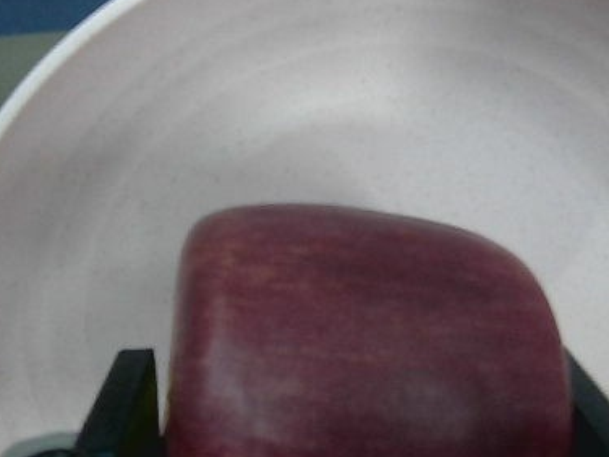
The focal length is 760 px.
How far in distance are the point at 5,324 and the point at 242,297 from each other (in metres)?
0.074

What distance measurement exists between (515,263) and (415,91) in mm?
45

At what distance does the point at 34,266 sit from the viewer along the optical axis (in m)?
0.165

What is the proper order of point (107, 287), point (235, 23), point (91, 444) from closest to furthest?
1. point (91, 444)
2. point (235, 23)
3. point (107, 287)

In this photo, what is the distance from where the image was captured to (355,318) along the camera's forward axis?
0.120 meters

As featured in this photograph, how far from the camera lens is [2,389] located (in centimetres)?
17.4

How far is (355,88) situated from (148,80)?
0.044 m

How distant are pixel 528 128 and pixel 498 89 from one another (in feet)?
0.038

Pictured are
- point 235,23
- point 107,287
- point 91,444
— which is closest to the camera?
point 91,444

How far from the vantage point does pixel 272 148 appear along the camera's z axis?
166 millimetres

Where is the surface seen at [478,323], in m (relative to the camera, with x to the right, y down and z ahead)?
(0.028, 0.015, 0.122)

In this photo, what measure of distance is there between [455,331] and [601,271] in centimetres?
7.6

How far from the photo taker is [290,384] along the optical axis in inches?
4.58

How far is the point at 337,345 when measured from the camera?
118 millimetres

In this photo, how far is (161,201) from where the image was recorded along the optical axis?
16.9cm

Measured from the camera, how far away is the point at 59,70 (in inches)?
5.34

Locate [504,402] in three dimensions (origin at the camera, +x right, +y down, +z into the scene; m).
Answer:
(0.031, 0.027, 0.119)

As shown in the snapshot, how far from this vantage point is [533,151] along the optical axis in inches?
6.62

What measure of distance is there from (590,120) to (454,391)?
7.6cm

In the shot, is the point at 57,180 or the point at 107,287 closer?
the point at 57,180

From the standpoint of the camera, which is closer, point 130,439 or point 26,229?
point 130,439

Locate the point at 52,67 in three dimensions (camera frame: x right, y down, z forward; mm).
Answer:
(-46, -29, 135)

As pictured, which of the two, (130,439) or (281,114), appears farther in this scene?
(281,114)
